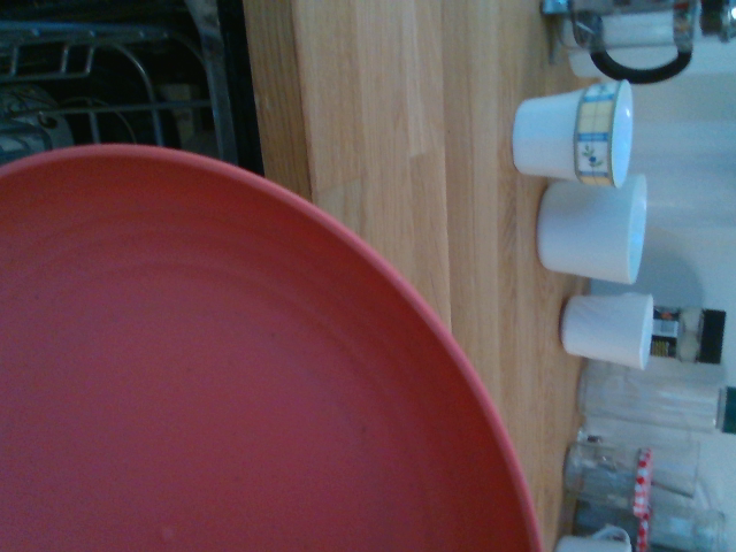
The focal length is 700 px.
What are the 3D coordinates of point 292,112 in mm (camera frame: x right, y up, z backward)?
(-33, 67, -297)

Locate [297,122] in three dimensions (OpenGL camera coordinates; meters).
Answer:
(-0.031, 0.063, -0.297)

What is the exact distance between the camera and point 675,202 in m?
0.80

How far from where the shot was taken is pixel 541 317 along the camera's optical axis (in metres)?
0.69

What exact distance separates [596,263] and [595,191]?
0.211ft

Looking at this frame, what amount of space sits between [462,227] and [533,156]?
0.382 feet

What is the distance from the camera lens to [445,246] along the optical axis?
44.6 centimetres

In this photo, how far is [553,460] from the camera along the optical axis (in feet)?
2.68

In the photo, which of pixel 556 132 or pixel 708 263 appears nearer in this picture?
pixel 556 132

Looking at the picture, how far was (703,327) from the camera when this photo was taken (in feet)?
2.64

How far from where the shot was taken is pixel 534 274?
0.65 metres

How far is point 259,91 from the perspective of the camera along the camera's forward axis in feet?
0.99

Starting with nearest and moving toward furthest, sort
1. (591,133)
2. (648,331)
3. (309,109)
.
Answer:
(309,109), (591,133), (648,331)

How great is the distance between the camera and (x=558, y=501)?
2.828 ft

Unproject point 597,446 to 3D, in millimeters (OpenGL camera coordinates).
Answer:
(291, -227, -899)

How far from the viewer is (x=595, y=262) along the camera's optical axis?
62.3cm

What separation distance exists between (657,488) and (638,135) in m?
0.47

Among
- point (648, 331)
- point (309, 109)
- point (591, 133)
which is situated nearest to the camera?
point (309, 109)

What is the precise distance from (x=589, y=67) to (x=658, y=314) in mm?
312

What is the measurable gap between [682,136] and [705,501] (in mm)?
481

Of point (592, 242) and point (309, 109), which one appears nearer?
point (309, 109)

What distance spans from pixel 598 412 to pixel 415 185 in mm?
674

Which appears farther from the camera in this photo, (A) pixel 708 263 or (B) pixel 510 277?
(A) pixel 708 263
